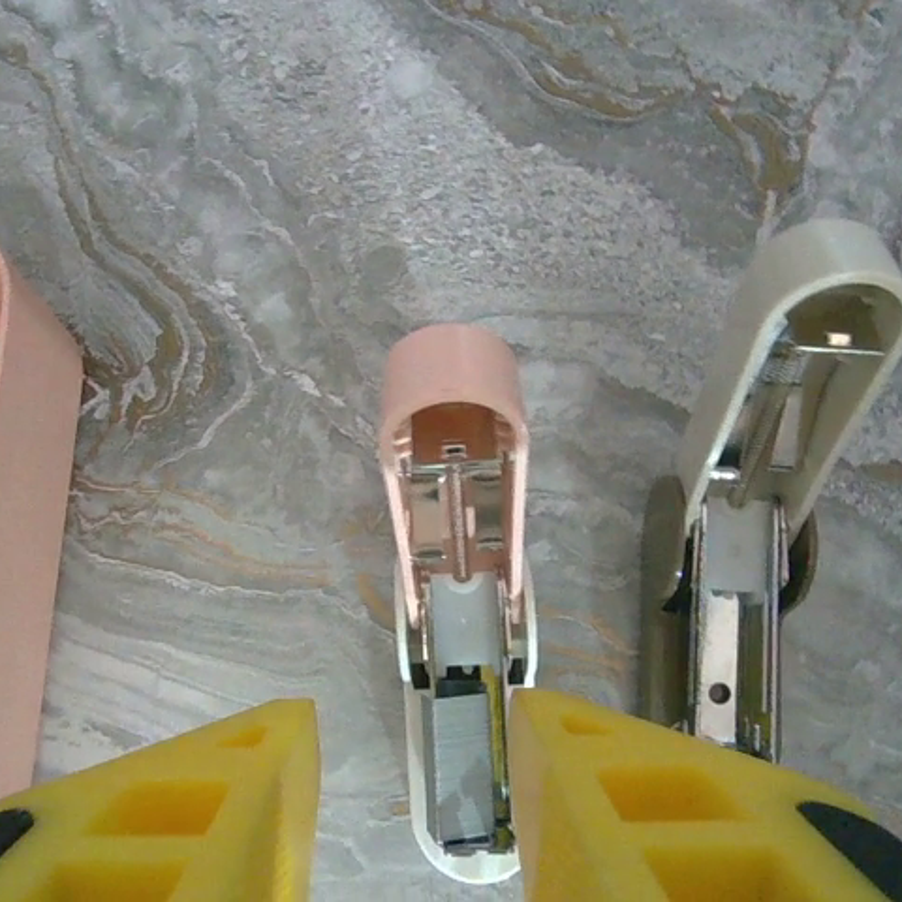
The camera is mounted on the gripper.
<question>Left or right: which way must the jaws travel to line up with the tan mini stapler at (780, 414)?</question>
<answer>right</answer>
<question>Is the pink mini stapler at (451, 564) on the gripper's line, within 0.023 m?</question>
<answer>Yes</answer>
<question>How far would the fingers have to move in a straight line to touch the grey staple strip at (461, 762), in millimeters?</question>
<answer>54</answer>
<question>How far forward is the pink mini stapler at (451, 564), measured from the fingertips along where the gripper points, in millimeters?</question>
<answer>48</answer>
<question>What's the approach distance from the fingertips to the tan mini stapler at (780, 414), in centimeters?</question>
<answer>4.8</answer>
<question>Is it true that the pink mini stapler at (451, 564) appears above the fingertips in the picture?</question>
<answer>Yes</answer>
